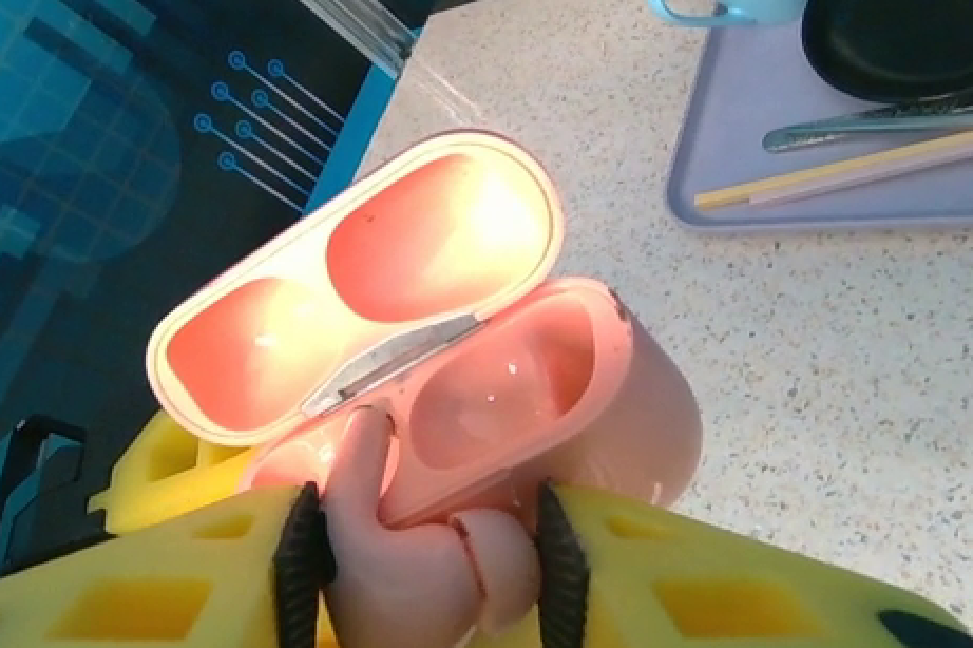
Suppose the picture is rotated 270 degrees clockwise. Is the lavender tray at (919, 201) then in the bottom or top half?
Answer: top
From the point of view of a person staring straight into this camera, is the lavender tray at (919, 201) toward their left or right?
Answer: left
